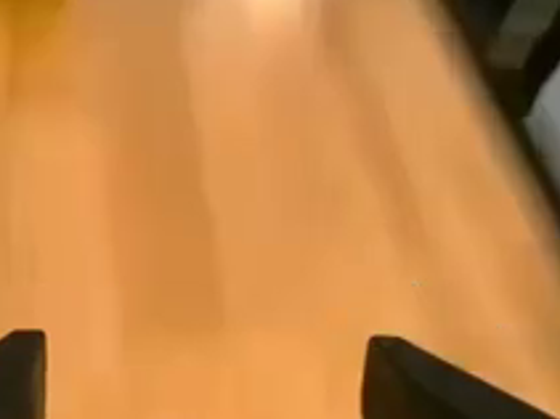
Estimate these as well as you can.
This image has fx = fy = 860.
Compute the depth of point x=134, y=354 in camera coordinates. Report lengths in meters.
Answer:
0.338 meters
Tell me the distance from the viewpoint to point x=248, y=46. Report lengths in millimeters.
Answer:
518 millimeters
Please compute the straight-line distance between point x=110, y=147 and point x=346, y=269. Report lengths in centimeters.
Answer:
12.7 centimeters
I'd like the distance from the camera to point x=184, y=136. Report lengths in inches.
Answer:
17.4 inches
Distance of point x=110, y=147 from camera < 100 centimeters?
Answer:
yep
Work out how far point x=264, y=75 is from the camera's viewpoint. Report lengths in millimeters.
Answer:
504 millimeters
